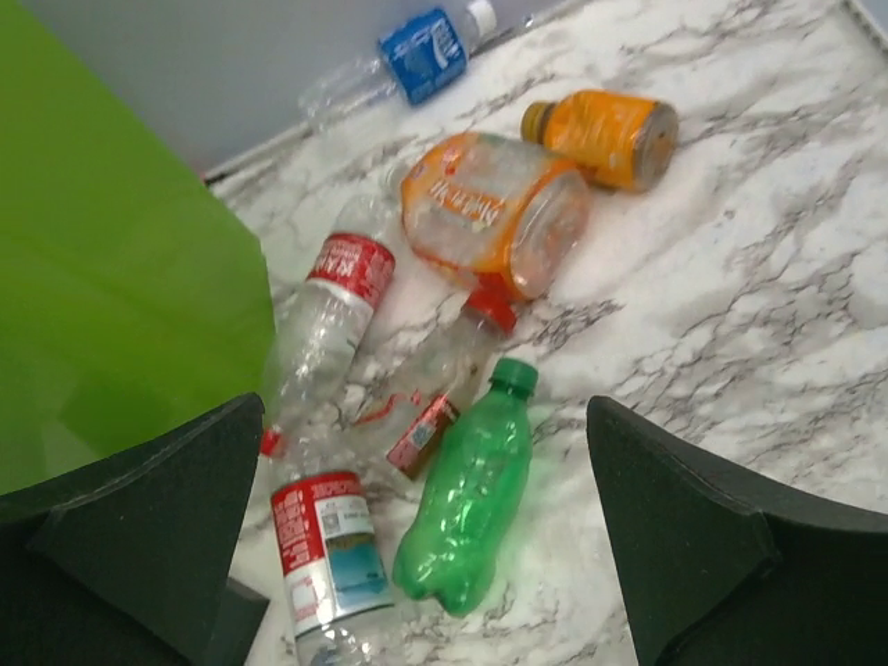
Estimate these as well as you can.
1. To put a marker next to the orange bottle at (620, 138) on the side nearest the red cap at (486, 301), should it go on the left or right of the orange bottle at (620, 138) in the photo?
left
2. After rotating the image 180 degrees, does the red cap at (486, 301) appear to the left of the orange bottle at (620, 138)?
no
